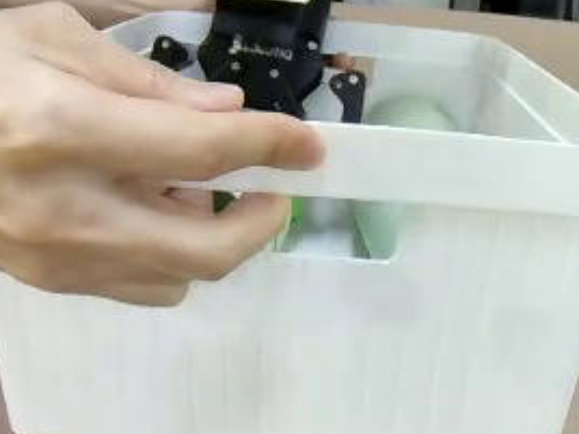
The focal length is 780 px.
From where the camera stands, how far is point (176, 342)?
0.324 m

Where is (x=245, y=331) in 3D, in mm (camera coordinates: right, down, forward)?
(-19, 47, 319)

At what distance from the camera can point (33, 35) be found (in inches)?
8.61

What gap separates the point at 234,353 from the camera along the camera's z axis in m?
0.325

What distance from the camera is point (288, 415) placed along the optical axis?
34.1 centimetres

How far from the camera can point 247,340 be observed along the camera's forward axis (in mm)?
322

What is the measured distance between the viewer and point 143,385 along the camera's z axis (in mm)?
336

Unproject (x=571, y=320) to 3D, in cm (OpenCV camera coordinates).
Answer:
(11.8, 4.2, 31.0)

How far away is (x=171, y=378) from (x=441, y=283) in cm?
12.4

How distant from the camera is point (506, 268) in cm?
29.9

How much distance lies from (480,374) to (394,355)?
1.58 inches

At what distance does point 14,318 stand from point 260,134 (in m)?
0.161

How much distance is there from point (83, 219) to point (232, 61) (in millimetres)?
254

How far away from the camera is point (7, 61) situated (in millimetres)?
210

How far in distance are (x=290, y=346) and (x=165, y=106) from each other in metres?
0.140

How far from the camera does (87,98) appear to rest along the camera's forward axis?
8.16 inches

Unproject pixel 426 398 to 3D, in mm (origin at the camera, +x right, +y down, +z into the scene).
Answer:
(60, 80, 333)

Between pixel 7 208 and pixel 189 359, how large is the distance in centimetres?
13.7
